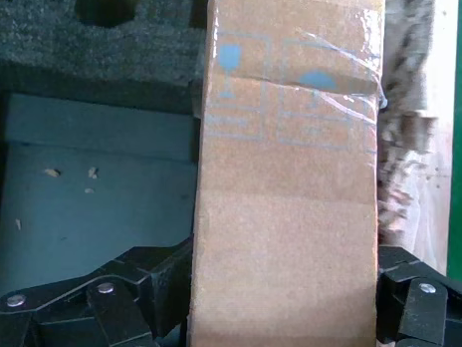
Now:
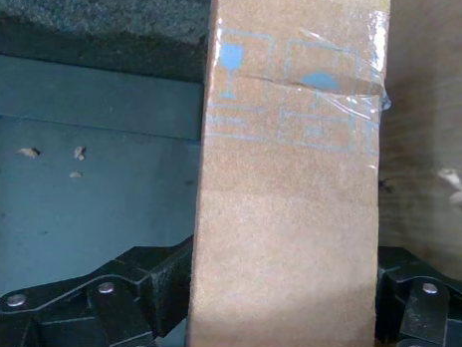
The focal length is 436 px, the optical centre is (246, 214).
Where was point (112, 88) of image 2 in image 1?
[120, 120]
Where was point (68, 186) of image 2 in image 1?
[83, 200]
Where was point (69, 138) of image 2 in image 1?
[85, 160]
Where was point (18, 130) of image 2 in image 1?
[43, 154]
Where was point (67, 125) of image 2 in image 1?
[83, 150]
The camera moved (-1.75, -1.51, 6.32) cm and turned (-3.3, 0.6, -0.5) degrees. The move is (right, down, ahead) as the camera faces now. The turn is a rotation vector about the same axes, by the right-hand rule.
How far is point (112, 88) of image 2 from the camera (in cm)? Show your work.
Same point in image 1: (120, 120)
Lens distortion: small
With the camera's turn undone = (120, 120) rotated by (3.3, -0.6, 0.5) degrees = (114, 92)
Parallax in y = 92 - 88 = 4 px, too small to triangulate
Depth ~ 30.2 cm
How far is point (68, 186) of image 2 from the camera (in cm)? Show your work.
Same point in image 1: (83, 200)
Lens distortion: small
With the camera's turn undone = (83, 200) rotated by (3.3, -0.6, 0.5) degrees = (77, 173)
Parallax in y = 173 - 186 = -13 px
Pixels from centre = 173 - 214 = -41 px
Depth = (focal length * move down - pixels from centre * move ahead) / parallax = (436 * (-1.51) - (-41) * 6.32) / (-13) = (-658.36 - (-259.12)) / (-13) = -399.24 / (-13) = 30.7 cm
